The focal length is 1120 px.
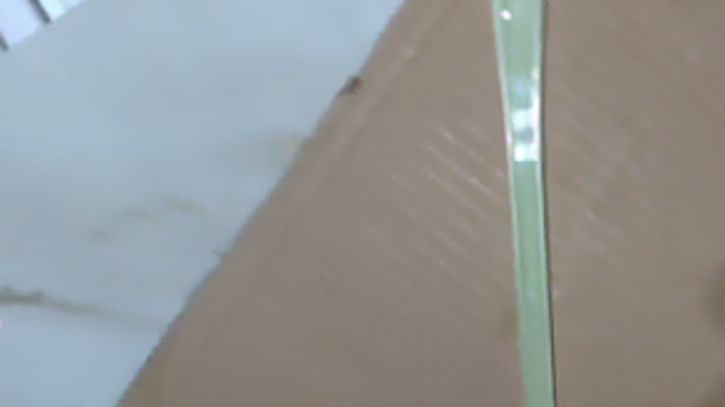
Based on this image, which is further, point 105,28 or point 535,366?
point 105,28

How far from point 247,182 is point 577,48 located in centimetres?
13.5

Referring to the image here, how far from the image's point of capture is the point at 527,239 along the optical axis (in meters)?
0.414

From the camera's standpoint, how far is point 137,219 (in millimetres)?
448

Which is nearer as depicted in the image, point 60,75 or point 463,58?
point 463,58

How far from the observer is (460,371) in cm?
41.8

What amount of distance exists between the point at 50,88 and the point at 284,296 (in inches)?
4.75

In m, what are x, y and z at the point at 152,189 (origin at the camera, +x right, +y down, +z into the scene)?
(-0.079, -0.005, 0.447)

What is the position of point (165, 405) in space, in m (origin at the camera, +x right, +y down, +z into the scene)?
(-0.074, 0.077, 0.440)

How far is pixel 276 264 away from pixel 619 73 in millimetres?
147

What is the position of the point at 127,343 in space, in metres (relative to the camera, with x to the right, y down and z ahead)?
(-0.089, 0.054, 0.448)

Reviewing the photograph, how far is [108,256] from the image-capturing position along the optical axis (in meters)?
0.450

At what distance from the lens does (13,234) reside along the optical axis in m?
0.458

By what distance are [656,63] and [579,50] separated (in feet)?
0.094

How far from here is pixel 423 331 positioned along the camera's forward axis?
42.1 centimetres

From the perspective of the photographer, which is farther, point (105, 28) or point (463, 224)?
point (105, 28)

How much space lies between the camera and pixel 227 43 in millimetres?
442

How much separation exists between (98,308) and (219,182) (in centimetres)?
6.8

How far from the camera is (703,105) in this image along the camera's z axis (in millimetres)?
402

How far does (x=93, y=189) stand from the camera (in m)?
0.452
